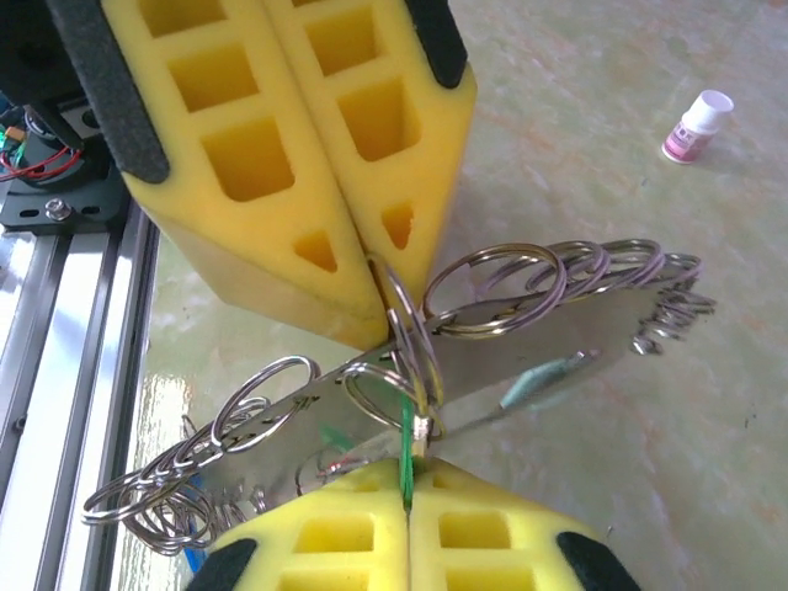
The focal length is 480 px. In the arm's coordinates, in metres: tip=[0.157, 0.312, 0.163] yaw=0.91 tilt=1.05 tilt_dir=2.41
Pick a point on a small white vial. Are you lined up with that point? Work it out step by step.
Small white vial: at (698, 126)
Where the gripper would land if lowered straight down: (368, 566)
Gap right in the picture: about 0.245 m
Gap up in the picture: about 0.288 m
Picture right, in the arm's axes = (cos(yaw), sin(yaw)) = (cos(0.91), sin(0.91)) = (0.614, 0.790)
Picture up, in the arm's axes = (-sin(yaw), cos(yaw)) = (-0.790, 0.614)
Move = gap right * picture right + gap up * picture up = 0.245 * (0.614, 0.790) + 0.288 * (-0.790, 0.614) = (-0.077, 0.370) m
New position = tip + move = (0.157, 0.312) + (-0.077, 0.370) = (0.080, 0.682) m
Length of the move = sqrt((-0.077)^2 + 0.370^2) = 0.378 m
Lined up (within 0.02 m)? 0.378 >= 0.02, so no
